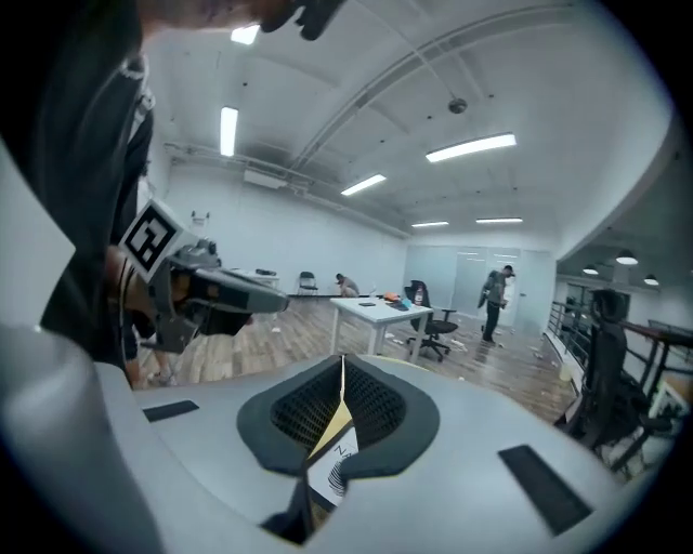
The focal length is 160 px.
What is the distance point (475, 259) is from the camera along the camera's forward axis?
4632 mm

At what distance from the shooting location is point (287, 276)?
14.404ft

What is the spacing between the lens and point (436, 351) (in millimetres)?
1994

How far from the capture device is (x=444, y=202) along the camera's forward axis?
4833 millimetres

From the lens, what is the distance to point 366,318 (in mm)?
1182

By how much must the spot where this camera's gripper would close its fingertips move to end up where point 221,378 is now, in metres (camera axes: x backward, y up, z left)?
(-0.999, -0.870, 1.084)

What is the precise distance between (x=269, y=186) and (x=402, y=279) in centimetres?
624.9

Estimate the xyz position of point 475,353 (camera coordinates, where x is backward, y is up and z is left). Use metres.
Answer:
(-2.115, -1.301, -2.163)

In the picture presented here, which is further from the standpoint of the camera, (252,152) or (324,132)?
(252,152)

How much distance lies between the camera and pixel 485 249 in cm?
437.1

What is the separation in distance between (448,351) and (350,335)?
157.5 centimetres

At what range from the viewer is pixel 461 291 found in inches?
193.79

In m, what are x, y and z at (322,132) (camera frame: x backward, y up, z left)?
(-2.268, 2.425, 0.379)

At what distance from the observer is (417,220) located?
6198 mm

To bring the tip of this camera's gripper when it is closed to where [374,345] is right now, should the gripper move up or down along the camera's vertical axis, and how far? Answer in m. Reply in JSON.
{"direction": "down", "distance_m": 0.477}

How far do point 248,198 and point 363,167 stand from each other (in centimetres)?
303.1

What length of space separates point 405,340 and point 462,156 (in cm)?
387.3

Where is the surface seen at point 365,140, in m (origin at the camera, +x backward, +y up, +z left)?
(-2.757, 2.722, -0.426)

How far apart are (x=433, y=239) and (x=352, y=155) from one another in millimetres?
4422

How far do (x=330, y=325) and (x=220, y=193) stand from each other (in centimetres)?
399.4

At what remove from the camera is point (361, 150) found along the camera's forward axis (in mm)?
3121

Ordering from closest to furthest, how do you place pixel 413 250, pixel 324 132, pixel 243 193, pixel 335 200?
pixel 324 132 → pixel 243 193 → pixel 335 200 → pixel 413 250

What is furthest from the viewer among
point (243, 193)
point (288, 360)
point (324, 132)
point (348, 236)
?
point (348, 236)

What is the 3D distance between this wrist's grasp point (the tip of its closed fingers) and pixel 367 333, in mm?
2852

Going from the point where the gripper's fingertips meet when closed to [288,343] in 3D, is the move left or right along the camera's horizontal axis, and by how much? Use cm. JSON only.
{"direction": "left", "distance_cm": 73.3}

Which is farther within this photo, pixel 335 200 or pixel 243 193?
pixel 335 200

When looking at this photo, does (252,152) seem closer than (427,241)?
Yes
